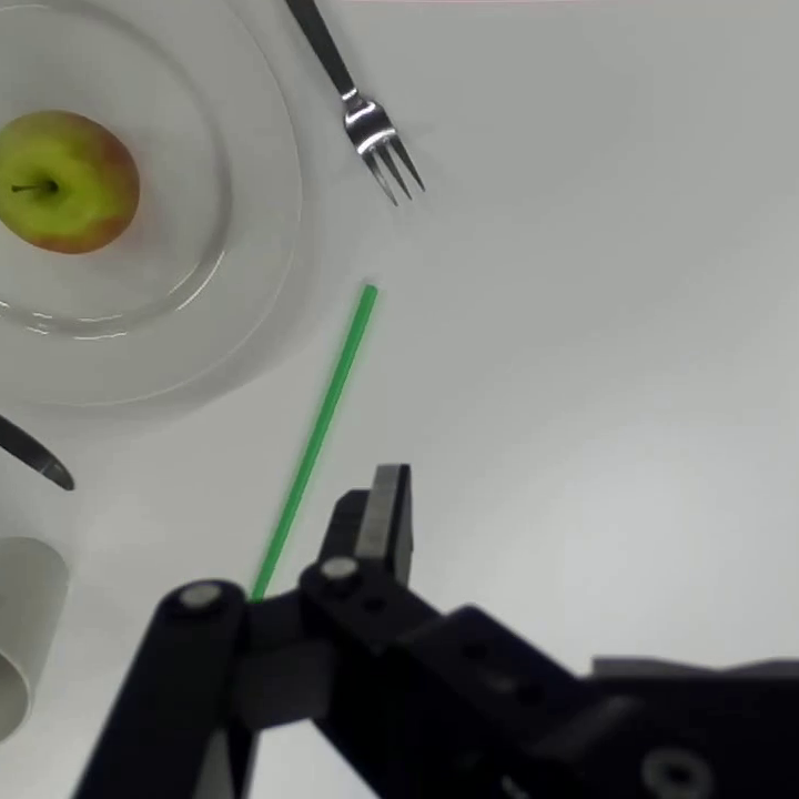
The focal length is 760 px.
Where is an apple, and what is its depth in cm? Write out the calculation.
Location: (59, 164)
Opposite edges: (31, 242), (92, 120)
Apparent size = sqrt((92 - 31)**2 + (242 - 120)**2) = 136 px
Actual size ~ 6.5 cm
Depth = focal length * actual size / apparent size = 760 * 6.5 / 136 = 36.3 cm
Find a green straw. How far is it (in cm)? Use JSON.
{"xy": [370, 290], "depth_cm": 46.6}
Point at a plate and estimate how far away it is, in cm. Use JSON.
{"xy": [39, 325], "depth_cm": 43.3}
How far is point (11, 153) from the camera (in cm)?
34.6
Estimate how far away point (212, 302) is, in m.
0.440
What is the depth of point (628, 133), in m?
0.454
